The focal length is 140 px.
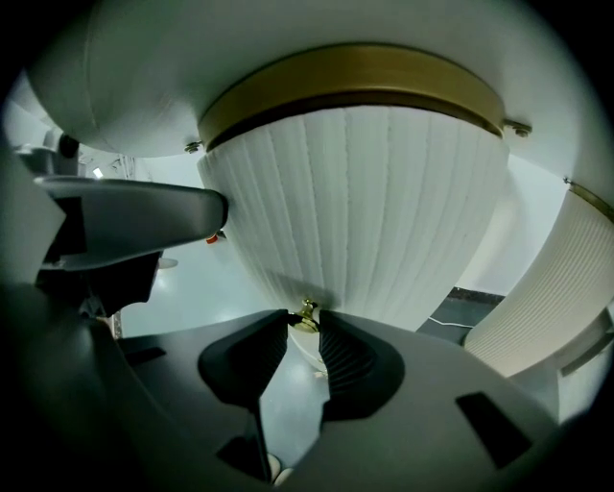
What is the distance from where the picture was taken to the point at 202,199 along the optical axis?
0.06 metres

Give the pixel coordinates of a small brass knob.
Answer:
[307,315]

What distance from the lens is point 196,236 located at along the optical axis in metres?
0.07
